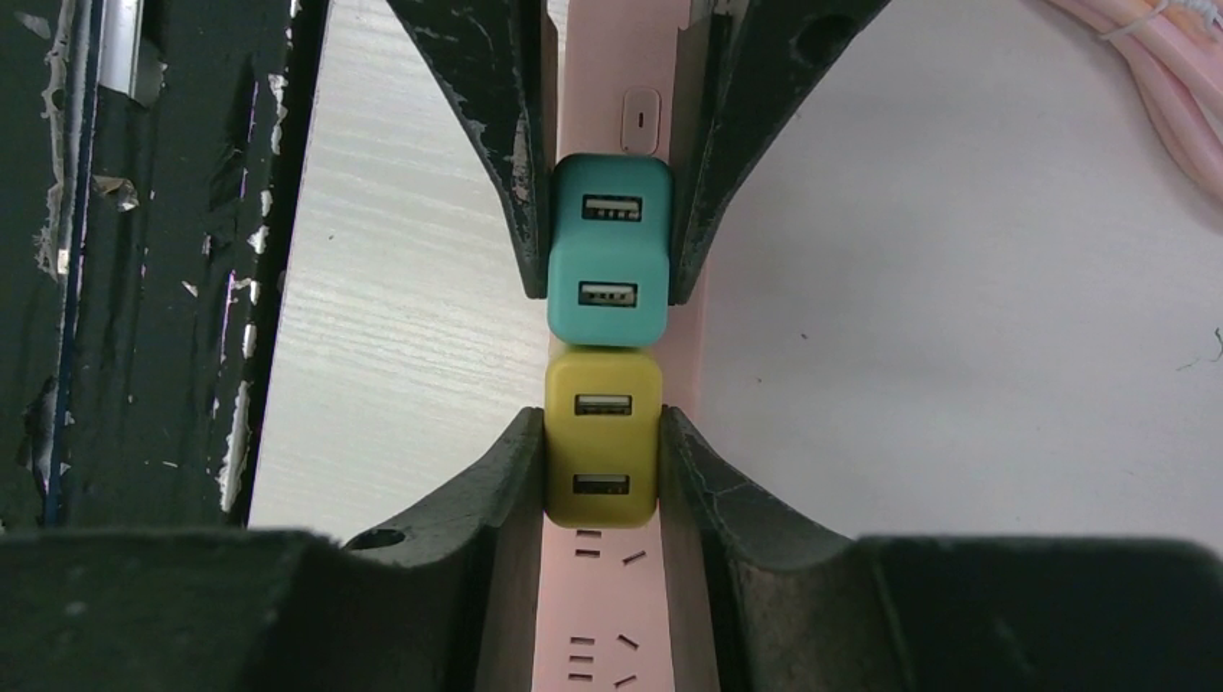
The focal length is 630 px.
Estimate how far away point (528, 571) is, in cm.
9.5
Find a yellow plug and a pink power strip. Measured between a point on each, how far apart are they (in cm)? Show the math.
Yellow plug: at (600, 381), depth: about 13.5 cm
Pink power strip: at (600, 626), depth: about 19.1 cm
Difference across the image: about 7.8 cm
Depth difference = 19.1 - 13.5 = 5.6 cm
Total distance = sqrt(difference across the image^2 + depth difference^2) = sqrt(7.8^2 + 5.6^2) = 9.6 cm
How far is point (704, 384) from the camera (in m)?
0.209
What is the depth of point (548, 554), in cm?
18.7
